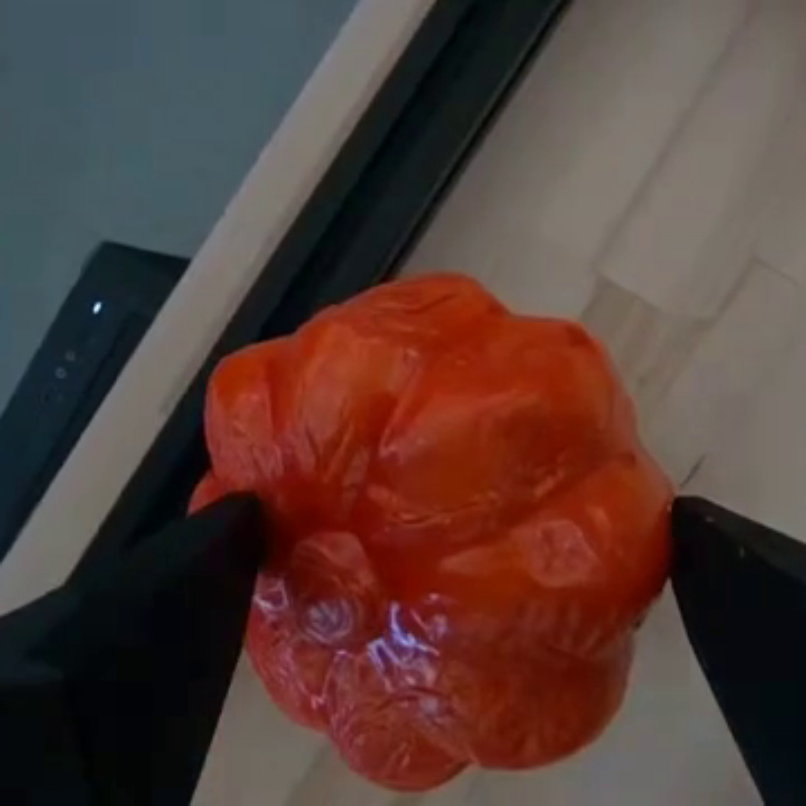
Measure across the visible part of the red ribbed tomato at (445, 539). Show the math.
Actual span ≈ 6.8 cm
Edge pixels: (347, 305), (540, 763)
Span in pixels = √((540 - 347)² + (763 - 305)²) = 497 px
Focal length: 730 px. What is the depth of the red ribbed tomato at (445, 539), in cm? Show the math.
Depth = focal length · actual span / span in pixels = 730 · 6.8 / 497 = 10.0 cm
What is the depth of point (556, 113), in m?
0.138
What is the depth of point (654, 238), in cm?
13.7
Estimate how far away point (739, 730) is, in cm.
8.9
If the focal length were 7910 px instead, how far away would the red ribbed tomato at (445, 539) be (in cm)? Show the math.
Depth = focal length · actual span / span in pixels = 7910 · 6.8 / 497 = 108.2 cm
